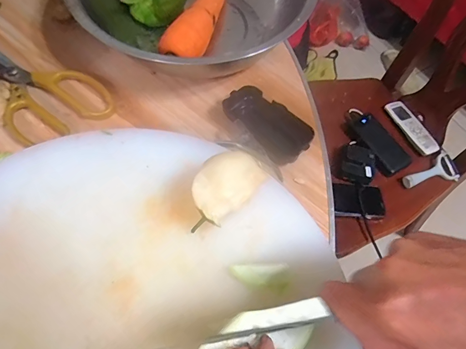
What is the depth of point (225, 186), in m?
0.298
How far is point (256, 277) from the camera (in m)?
0.312
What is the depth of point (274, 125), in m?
0.407
